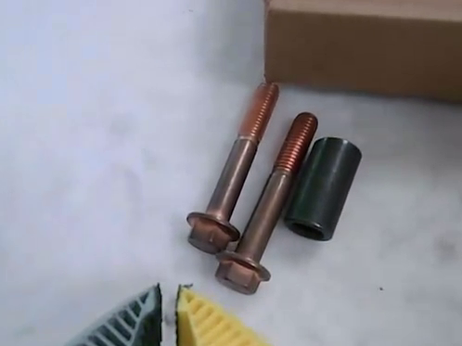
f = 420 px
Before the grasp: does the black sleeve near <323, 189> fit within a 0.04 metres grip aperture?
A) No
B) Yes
B)
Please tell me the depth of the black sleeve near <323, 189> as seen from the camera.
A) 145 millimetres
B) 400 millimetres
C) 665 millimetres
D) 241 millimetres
A)
